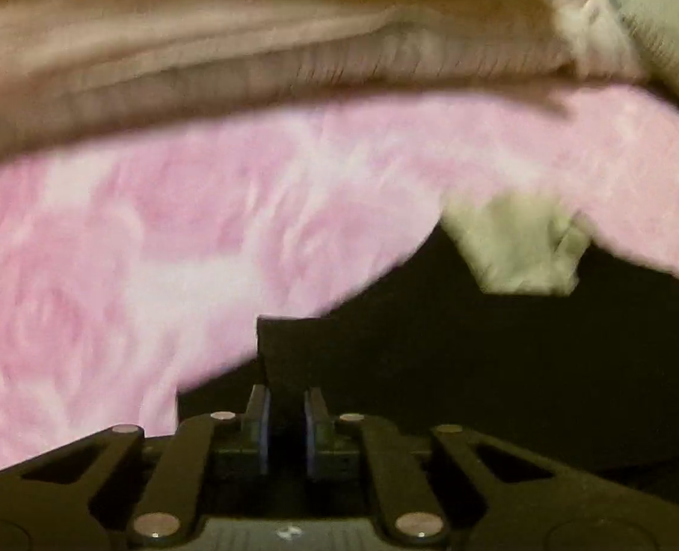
Measured from the camera, the spot at 49,80 is 9.4 in away.
The estimated depth of the spot at 138,216 from the camera is 10.2 in.
The spot at 493,19 has a depth from the camera of 15.0 in.
In this photo, of the spot at 71,308 and the spot at 344,95, the one closer to the camera is the spot at 71,308.
From the viewpoint of this photo, the spot at 549,148 is 15.5 in away.
The estimated depth of the spot at 59,230 from the camera is 9.5 in.
